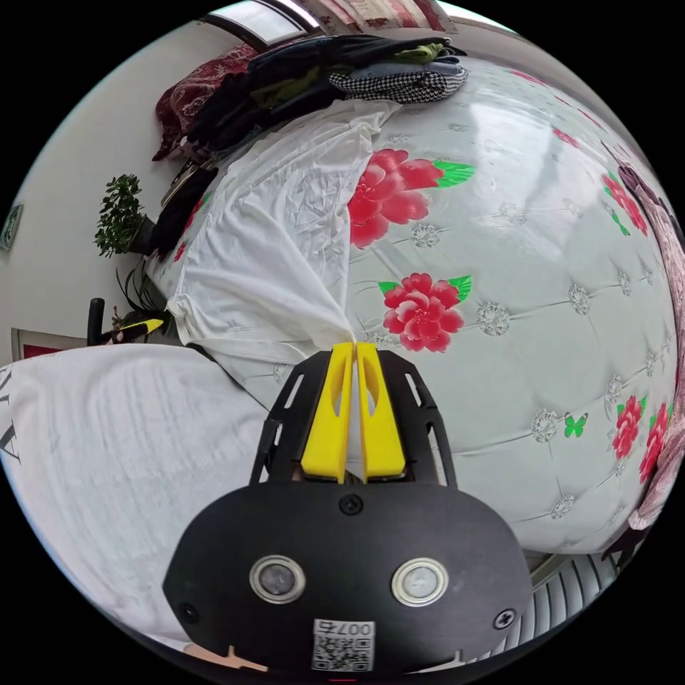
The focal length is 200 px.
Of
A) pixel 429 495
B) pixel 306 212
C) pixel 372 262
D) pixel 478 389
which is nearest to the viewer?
pixel 429 495

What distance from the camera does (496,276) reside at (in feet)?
0.510

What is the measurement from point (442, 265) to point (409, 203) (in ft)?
0.318

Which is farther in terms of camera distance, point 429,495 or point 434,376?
point 434,376

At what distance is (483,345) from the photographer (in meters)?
0.157

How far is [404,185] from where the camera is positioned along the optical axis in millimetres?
202

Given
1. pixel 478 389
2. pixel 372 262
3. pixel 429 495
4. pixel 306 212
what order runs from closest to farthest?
1. pixel 429 495
2. pixel 478 389
3. pixel 372 262
4. pixel 306 212

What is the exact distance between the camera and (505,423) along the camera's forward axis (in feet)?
0.459

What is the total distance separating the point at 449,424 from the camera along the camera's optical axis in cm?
16.1

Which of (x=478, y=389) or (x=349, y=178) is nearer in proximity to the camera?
(x=478, y=389)

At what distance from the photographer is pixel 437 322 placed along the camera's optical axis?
0.177 m

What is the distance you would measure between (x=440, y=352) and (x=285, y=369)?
179mm

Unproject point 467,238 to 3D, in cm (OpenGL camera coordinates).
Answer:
(13.1, 11.7, -16.9)

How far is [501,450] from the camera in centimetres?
13.7

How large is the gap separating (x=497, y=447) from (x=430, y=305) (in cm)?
15.0

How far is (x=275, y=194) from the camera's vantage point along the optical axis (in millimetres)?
293

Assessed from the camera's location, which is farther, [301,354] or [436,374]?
[301,354]

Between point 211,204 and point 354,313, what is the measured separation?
605mm

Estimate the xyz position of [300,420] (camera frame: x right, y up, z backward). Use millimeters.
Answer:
(-17, -27, -74)

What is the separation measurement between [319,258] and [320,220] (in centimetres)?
6.5

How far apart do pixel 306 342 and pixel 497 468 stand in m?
0.242

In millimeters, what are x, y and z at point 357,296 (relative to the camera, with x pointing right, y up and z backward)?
(15, 58, -212)

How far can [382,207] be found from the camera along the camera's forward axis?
8.34 inches
